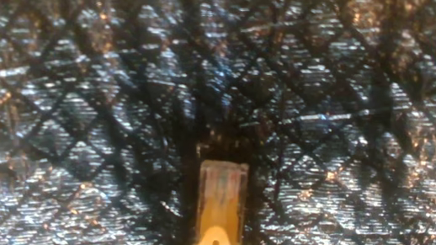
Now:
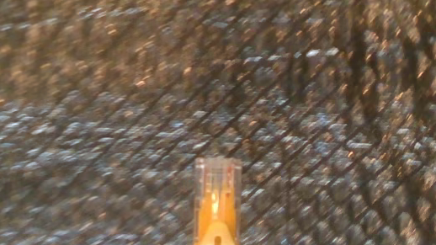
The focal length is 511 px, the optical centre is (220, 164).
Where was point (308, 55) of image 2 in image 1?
[302, 124]
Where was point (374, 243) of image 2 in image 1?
out of view
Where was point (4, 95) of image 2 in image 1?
out of view
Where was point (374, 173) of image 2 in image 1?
out of view
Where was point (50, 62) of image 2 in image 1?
out of view
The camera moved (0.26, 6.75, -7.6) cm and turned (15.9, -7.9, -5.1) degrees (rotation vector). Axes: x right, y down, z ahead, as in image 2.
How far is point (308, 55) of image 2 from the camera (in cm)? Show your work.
In image 1: (302, 124)
Lens distortion: small
Without the rotation = (302, 124) rotated by (-15.9, 7.9, 5.1) degrees = (376, 280)
Parallax in y = 280 − 55 = 225 px
Pixels from centre = 280 − 164 = 116 px
Depth = (focal length × move down − pixels from centre × move ahead) / parallax = (511 × 6.75 − 116 × (-7.6)) / 225 = (3449.25 − (-881.6)) / 225 = 4330.85 / 225 = 19.2 cm
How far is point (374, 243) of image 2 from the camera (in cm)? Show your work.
In image 1: out of view, so can't triangulate
Estimated depth ≈ 20.6 cm
